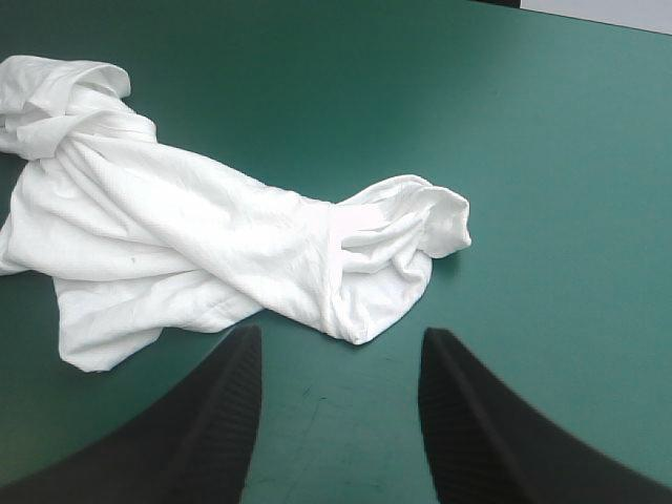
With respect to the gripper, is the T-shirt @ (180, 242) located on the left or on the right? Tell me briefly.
From what I can see, left.
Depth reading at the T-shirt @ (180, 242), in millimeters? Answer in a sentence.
It's roughly 453 mm from the lens.
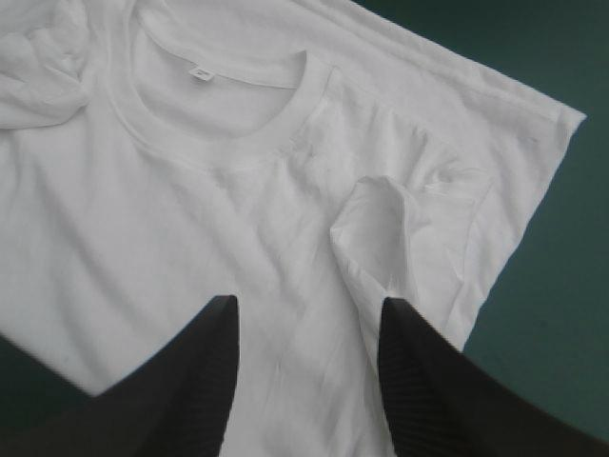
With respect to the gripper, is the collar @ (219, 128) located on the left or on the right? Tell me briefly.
From what I can see, left.
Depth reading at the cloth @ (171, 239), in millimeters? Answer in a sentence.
It's roughly 320 mm from the lens.
